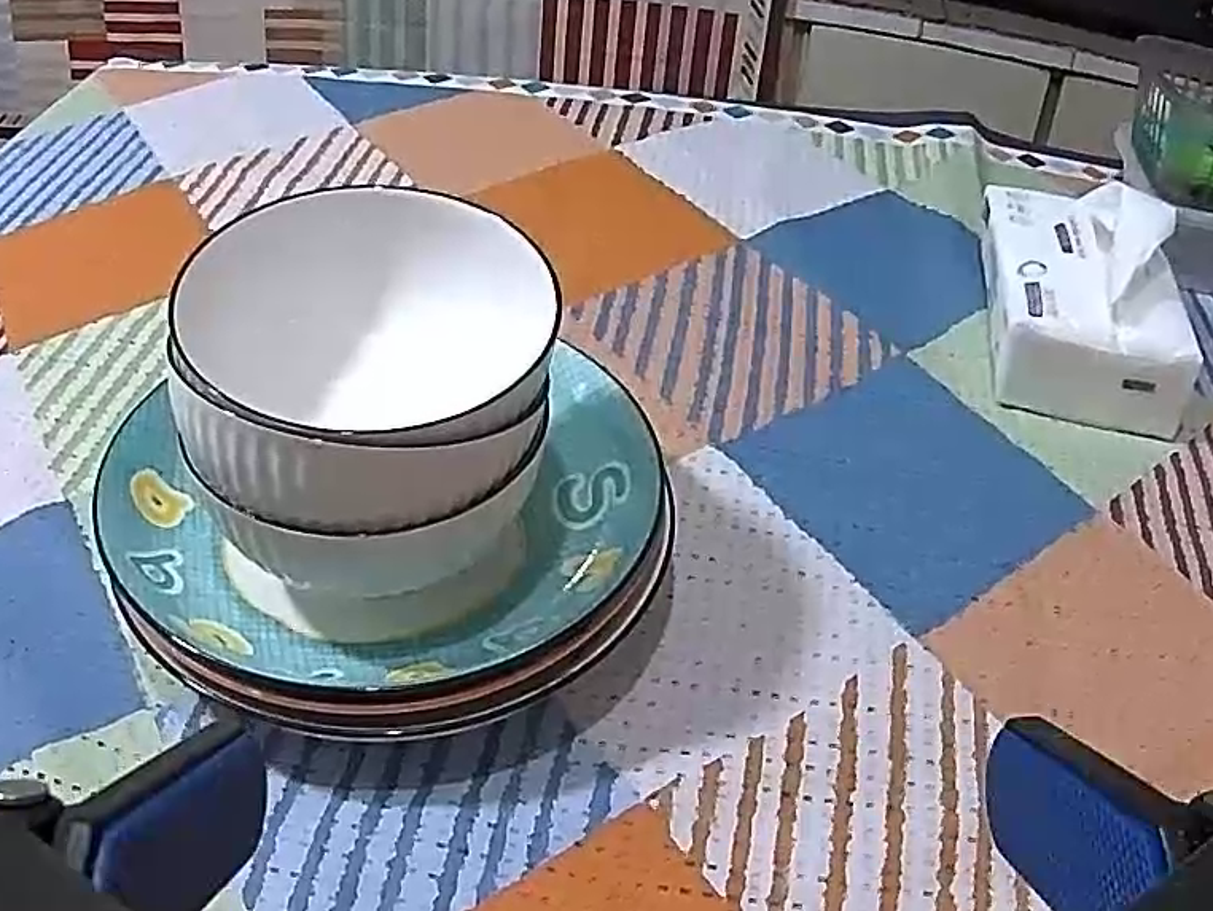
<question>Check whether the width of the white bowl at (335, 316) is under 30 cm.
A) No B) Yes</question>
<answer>B</answer>
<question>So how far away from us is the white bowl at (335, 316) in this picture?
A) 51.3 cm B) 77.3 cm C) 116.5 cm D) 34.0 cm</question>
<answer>D</answer>
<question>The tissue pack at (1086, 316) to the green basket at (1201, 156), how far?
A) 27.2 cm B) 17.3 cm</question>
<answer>B</answer>
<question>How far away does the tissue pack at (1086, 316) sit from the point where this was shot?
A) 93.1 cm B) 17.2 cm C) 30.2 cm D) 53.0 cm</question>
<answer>D</answer>
